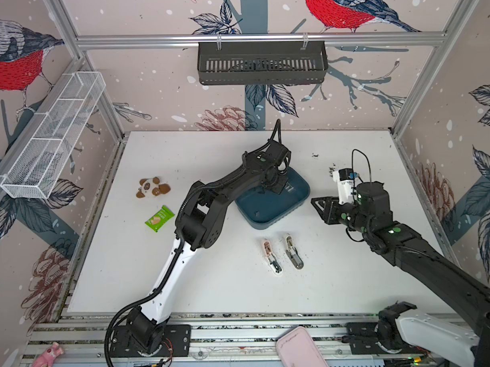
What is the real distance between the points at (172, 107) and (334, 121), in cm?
68.7
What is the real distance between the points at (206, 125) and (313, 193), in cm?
53.1
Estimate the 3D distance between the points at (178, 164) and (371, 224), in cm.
76.2
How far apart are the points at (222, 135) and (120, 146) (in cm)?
44.7
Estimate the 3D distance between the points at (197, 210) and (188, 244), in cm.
8.3
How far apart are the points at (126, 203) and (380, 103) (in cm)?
105.1
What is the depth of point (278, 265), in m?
0.863
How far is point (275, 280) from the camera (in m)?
0.855
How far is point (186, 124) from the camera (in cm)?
125.5
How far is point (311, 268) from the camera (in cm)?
86.9
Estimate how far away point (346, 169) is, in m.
0.745
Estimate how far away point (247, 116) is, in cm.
122.8
